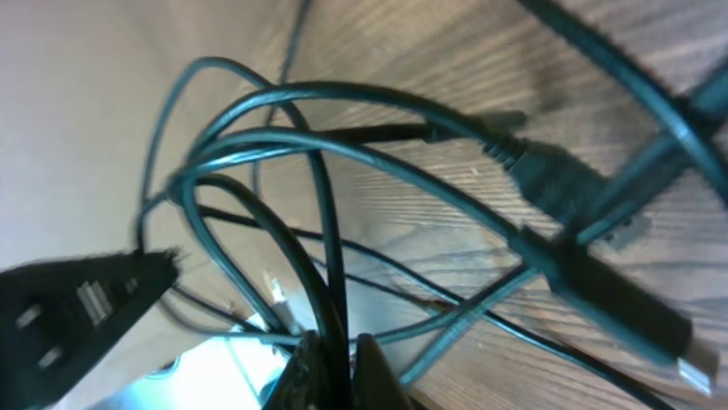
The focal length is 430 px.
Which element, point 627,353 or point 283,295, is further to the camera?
point 283,295

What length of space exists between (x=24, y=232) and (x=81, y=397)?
0.328 meters

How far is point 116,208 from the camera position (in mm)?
840

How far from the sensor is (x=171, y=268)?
22.4 cm

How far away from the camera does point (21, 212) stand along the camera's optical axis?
0.773 metres

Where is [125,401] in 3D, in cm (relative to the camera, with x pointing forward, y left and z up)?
(354.6, 199.5, -164.0)

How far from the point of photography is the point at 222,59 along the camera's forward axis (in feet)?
1.541

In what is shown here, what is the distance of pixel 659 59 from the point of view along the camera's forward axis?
0.364ft

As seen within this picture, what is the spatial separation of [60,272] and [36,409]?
6.1 centimetres

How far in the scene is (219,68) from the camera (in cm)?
50.0

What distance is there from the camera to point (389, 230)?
301mm

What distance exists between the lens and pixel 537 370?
0.224 meters

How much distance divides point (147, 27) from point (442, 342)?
87.7cm

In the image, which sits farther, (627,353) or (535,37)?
(627,353)

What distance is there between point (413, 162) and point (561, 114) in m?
0.100

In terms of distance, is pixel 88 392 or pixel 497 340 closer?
pixel 497 340

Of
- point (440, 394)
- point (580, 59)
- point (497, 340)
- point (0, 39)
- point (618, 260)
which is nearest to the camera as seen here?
point (580, 59)

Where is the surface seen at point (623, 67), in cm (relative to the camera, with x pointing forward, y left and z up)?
(11.9, -7.2, 3.8)

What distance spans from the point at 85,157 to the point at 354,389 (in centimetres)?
93.4

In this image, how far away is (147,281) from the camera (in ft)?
0.715

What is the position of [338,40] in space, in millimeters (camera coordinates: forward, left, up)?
(240, 14, 93)

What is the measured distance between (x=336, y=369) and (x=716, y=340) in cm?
12.7

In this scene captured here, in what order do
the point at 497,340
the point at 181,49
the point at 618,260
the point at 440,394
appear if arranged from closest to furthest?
the point at 618,260 → the point at 497,340 → the point at 440,394 → the point at 181,49
